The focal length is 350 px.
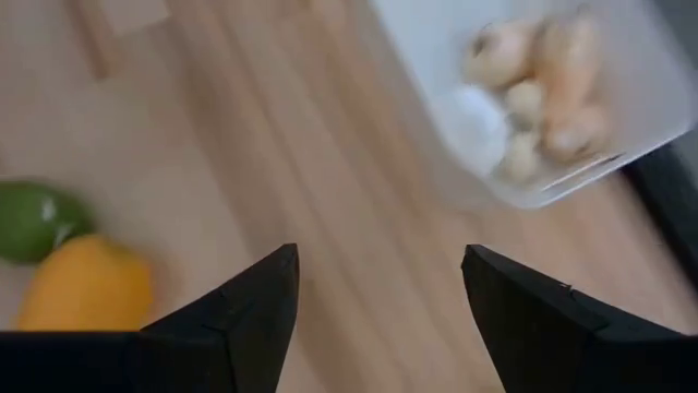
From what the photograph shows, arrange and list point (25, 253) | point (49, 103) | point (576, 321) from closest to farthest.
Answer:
point (576, 321) → point (25, 253) → point (49, 103)

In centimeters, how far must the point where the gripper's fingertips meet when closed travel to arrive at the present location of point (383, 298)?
13.2

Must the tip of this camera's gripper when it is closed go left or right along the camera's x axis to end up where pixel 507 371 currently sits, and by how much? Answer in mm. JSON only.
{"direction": "right", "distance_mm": 25}

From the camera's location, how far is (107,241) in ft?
0.625

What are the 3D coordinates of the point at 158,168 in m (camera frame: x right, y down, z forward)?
(-0.128, -0.019, 0.231)

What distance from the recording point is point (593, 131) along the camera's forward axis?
220 mm

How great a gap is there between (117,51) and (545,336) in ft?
0.960

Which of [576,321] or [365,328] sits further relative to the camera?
[365,328]

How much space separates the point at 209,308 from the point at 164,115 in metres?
0.213

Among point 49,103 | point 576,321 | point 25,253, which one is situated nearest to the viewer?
point 576,321

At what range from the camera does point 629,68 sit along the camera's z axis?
211 millimetres

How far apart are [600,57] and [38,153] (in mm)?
356

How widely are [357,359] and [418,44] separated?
0.735 ft

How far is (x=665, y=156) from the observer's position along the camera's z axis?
0.859ft

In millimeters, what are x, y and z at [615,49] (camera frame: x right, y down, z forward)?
(158, -90, 214)

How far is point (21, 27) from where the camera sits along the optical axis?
0.776 feet

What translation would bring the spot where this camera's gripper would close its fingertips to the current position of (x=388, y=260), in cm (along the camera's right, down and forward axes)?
(1.3, 2.3, 12.8)

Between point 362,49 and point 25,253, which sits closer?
point 25,253

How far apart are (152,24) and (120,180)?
0.369ft

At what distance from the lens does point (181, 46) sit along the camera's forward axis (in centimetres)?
24.7

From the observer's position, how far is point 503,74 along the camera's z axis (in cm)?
23.6

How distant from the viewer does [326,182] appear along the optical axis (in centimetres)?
24.2

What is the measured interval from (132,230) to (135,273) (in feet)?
0.155

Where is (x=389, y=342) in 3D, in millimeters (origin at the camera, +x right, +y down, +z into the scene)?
(23, 92, 228)

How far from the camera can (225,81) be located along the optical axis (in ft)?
0.807

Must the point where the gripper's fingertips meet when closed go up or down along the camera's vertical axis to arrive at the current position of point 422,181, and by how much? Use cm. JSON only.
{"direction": "up", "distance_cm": 3.0}

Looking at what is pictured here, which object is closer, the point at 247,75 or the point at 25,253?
the point at 25,253
